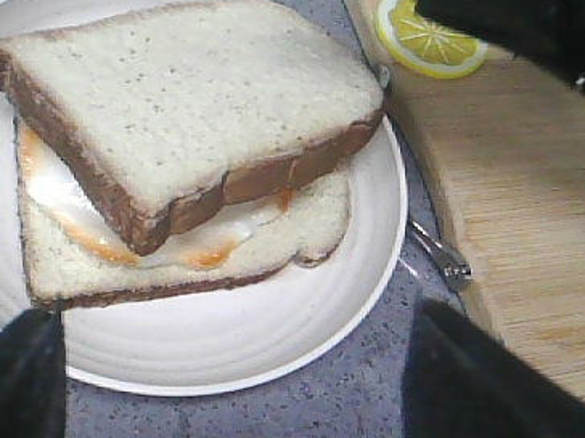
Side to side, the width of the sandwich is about 5.8in.
